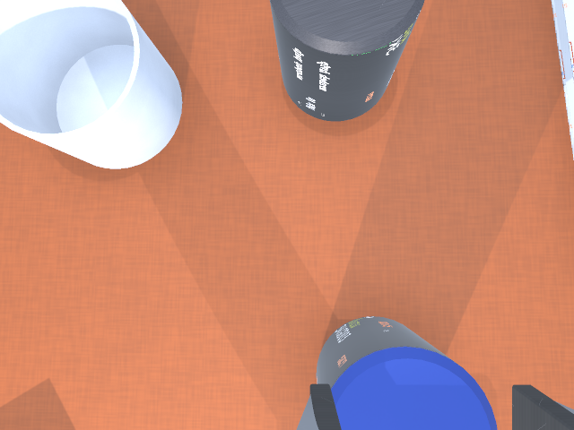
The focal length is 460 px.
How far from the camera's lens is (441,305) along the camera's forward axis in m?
0.30

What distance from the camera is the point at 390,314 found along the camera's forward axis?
298 mm

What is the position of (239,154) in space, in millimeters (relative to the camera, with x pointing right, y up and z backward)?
(-33, 42, -314)

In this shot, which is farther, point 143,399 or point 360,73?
point 143,399

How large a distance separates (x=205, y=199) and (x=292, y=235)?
0.212 ft

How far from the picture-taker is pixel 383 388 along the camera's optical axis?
0.19 metres

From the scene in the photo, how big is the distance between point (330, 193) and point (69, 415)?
0.751 ft

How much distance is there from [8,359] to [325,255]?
22.6 centimetres

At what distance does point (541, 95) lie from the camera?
30.7cm

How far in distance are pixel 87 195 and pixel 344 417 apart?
0.752ft

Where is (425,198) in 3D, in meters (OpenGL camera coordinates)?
(0.093, 0.011, -0.304)

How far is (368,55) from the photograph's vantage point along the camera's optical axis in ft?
0.69

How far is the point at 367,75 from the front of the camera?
0.774ft

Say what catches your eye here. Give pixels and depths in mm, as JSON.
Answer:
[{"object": "can", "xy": [398, 381], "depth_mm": 189}, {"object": "mug", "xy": [83, 79], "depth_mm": 321}]

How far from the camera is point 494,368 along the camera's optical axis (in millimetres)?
292

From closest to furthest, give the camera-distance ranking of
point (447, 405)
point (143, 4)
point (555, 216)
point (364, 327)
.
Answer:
point (447, 405) → point (364, 327) → point (555, 216) → point (143, 4)

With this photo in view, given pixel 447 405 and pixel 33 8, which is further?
pixel 33 8

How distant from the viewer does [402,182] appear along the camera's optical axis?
12.06 inches
